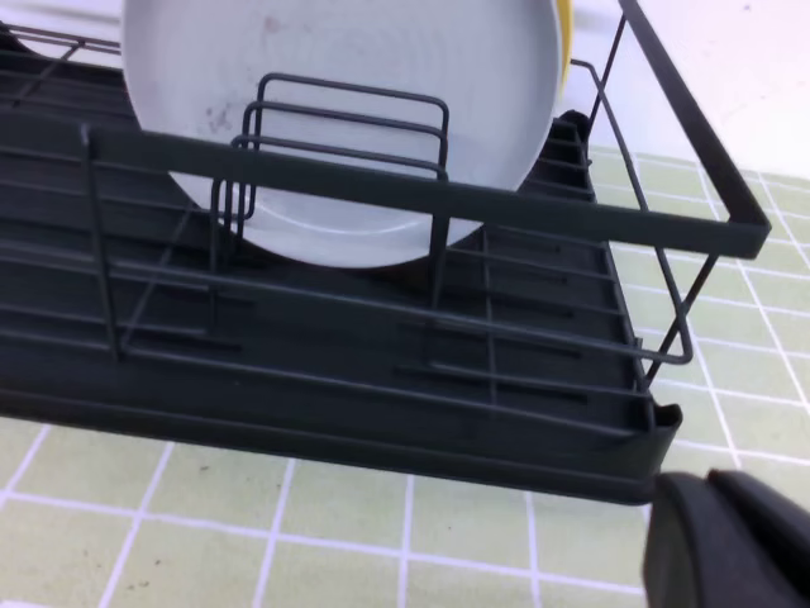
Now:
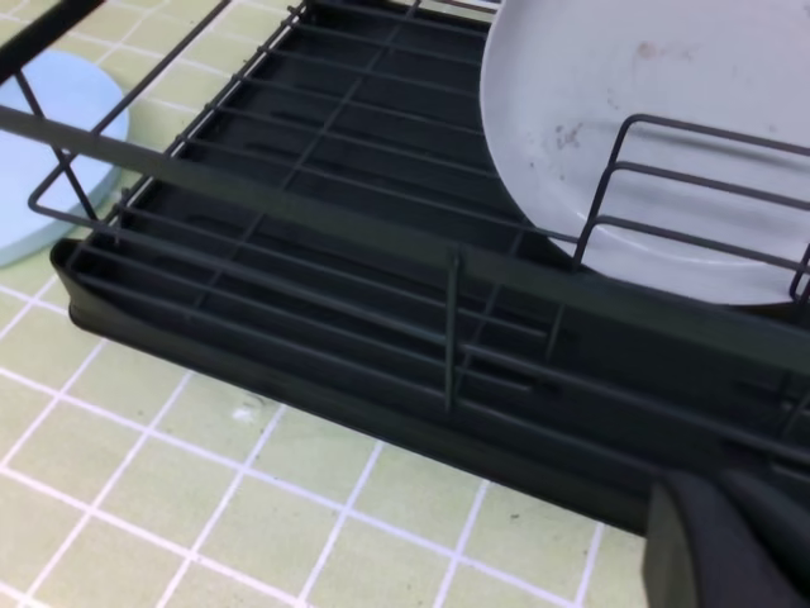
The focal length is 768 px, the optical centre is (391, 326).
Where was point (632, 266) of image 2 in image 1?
[299, 241]
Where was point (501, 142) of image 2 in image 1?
[153, 122]
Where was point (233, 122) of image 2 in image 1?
out of view
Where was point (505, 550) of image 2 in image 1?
[195, 499]
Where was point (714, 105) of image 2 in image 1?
[339, 77]
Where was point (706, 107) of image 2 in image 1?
[333, 79]
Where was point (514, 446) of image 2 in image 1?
[195, 396]
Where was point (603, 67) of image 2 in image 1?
[236, 45]
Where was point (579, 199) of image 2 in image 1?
hidden
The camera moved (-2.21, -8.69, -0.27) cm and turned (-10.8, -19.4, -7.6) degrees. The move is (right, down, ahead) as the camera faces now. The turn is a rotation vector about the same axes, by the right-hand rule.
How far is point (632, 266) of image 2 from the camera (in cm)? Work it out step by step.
Same point in image 1: (299, 241)
Lens distortion: small
Corrected for the turn = (299, 241) rotated by (10.8, 19.4, 7.6) degrees = (587, 91)
Parallax in y = 91 - 266 = -175 px
Pixels from centre = 91 - 326 = -235 px
Depth = (focal length * move down - pixels from centre * move ahead) / parallax = (768 * (-8.69) - (-235) * (-0.27)) / (-175) = (-6673.92 - 63.45) / (-175) = -6737.37 / (-175) = 38.5 cm
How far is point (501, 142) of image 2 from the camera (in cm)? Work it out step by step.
Same point in image 1: (153, 122)
Lens distortion: small
Corrected for the turn = (153, 122) rotated by (10.8, 19.4, 7.6) degrees = (453, -46)
Parallax in y = -46 - 142 = -188 px
Pixels from centre = -46 - 326 = -372 px
Depth = (focal length * move down - pixels from centre * move ahead) / parallax = (768 * (-8.69) - (-372) * (-0.27)) / (-188) = (-6673.92 - 100.44) / (-188) = -6774.36 / (-188) = 36.0 cm
